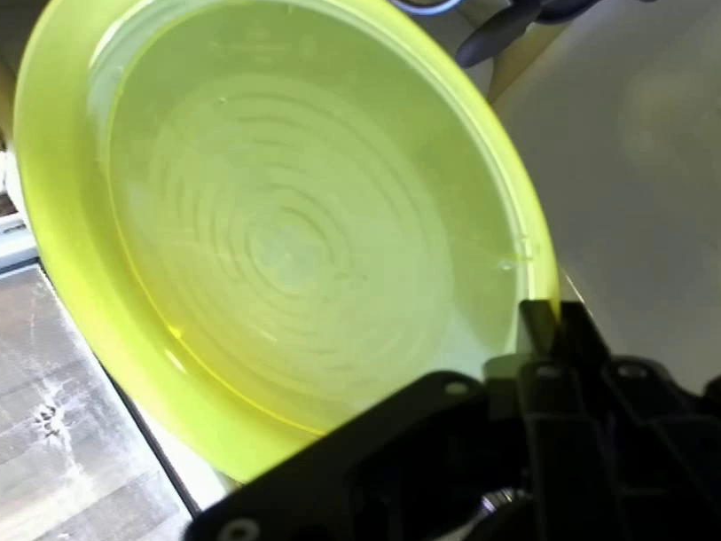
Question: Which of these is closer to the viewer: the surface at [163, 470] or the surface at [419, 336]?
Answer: The closer one is the surface at [419, 336].

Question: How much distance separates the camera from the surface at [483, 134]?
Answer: I'd estimate 150 millimetres.

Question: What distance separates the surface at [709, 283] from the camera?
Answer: Roughly 558 millimetres from the viewpoint.

